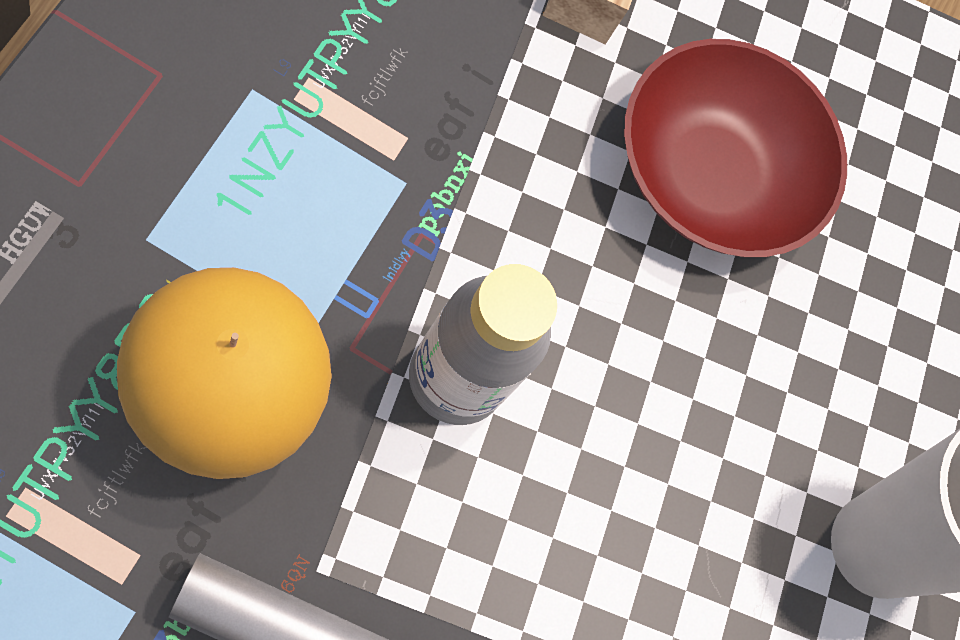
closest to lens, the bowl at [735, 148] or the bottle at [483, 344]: The bottle
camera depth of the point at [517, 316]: 544mm
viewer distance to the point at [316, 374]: 560mm
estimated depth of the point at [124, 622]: 575mm
